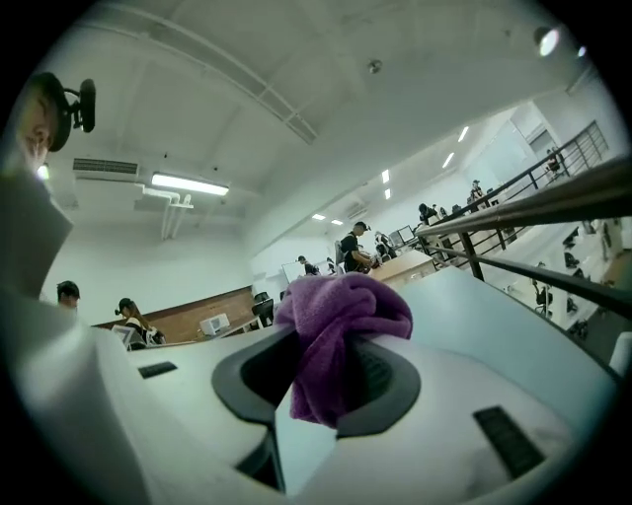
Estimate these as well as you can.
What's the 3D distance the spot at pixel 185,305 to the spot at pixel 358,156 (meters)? 4.35
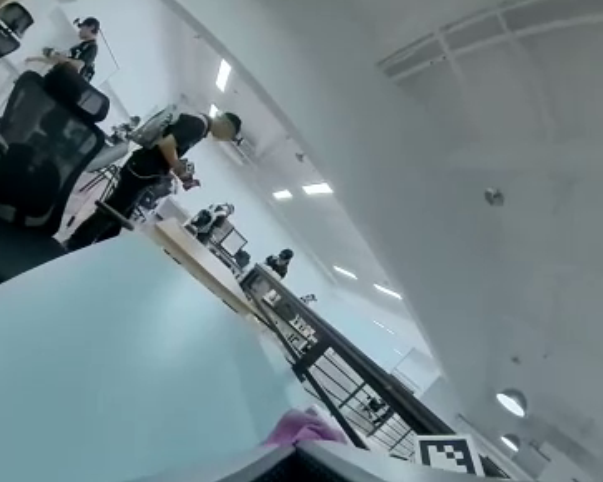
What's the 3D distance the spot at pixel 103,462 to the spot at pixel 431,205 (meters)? 3.55
